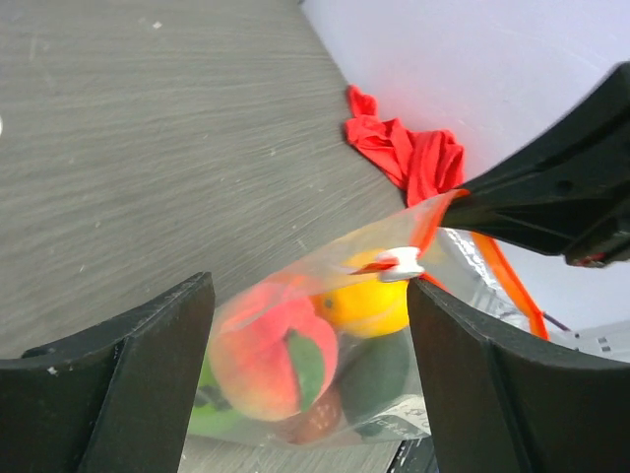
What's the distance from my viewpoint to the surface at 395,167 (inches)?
28.5 in

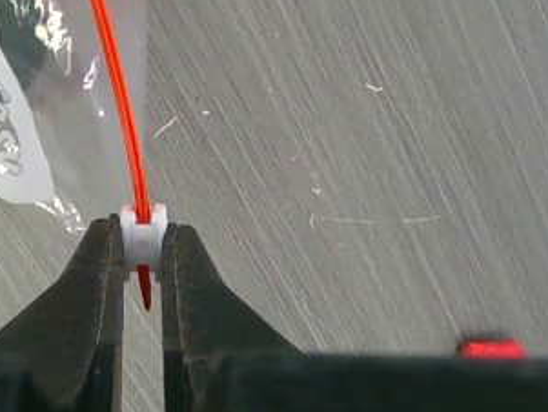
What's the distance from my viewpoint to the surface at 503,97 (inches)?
19.6 in

